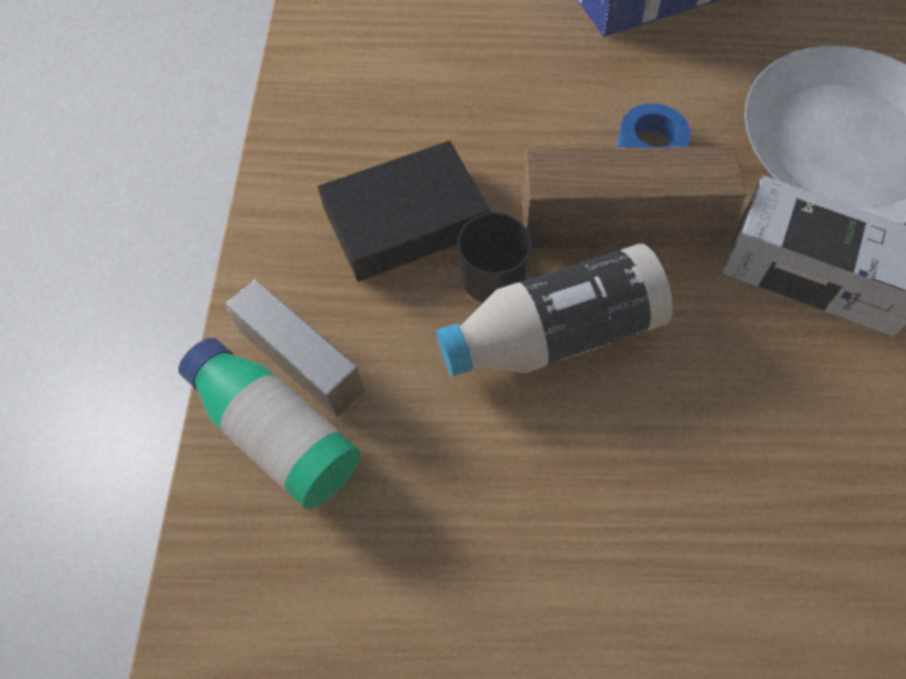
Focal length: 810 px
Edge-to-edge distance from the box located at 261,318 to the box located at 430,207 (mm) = 52 mm
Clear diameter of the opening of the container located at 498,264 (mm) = 44 mm
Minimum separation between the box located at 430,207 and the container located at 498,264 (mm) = 11 mm
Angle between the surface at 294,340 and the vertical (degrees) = 90 degrees
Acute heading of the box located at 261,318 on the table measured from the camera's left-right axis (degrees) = 43 degrees
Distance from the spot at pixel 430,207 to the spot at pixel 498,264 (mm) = 59 mm
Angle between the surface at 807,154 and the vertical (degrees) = 90 degrees
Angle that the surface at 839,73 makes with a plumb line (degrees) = 59 degrees
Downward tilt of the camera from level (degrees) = 63 degrees
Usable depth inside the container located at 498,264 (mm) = 37 mm
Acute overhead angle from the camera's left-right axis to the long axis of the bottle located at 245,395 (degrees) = 42 degrees
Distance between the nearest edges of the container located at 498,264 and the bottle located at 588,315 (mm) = 5 mm
